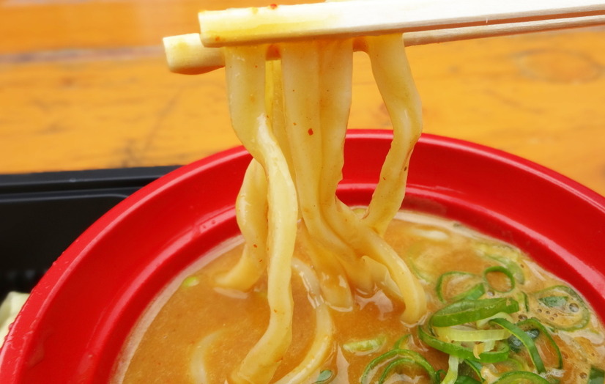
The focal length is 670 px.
how long is the green onion ring at pixel (472, 311)
Use inches.
The overall length of the green onion ring at pixel (472, 311) works out to 0.9 inches.
What's the camera depth reading for the green onion ring at pixel (472, 311) in inches?
The distance between the lens and the green onion ring at pixel (472, 311) is 6.4 inches.
